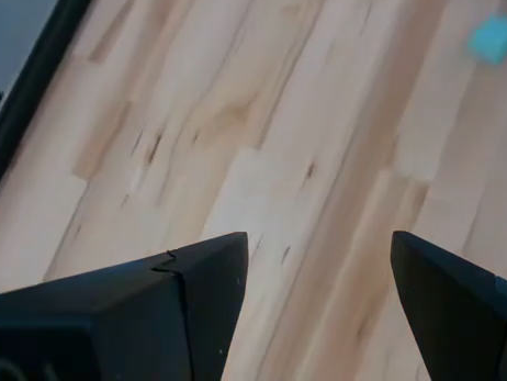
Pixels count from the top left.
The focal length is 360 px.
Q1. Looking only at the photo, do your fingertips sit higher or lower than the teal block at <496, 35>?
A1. lower

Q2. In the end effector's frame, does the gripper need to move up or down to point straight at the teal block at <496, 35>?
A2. up

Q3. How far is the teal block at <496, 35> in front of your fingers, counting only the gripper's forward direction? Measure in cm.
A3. 25.1 cm

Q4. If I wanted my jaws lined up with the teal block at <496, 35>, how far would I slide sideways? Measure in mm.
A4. 179 mm right

